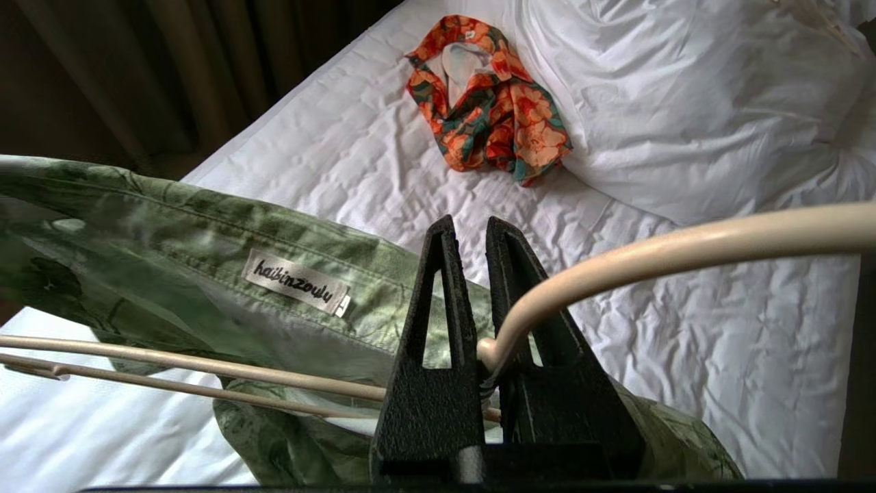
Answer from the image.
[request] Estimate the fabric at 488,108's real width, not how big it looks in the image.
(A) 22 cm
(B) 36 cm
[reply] A
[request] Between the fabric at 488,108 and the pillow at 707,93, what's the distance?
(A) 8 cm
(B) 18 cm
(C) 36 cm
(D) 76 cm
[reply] C
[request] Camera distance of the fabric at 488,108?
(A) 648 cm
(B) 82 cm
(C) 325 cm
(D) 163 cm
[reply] B
